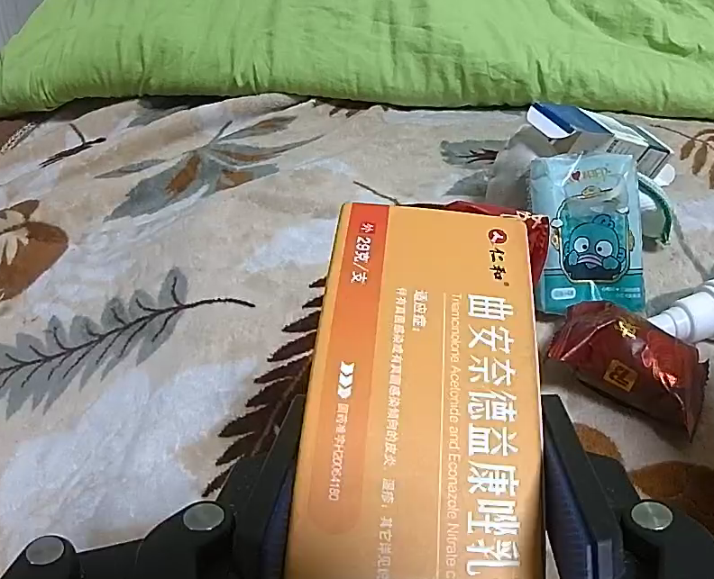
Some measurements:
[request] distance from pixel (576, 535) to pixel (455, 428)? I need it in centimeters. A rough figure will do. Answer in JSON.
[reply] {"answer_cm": 3}
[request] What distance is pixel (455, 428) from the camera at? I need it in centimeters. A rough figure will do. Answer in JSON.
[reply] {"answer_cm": 10}
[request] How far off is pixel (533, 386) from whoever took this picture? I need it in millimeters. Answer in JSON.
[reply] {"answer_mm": 105}
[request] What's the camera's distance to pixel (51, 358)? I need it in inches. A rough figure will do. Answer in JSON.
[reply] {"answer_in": 10}
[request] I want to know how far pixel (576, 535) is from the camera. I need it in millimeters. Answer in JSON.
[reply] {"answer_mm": 76}
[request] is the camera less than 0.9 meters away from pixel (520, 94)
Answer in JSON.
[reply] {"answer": true}
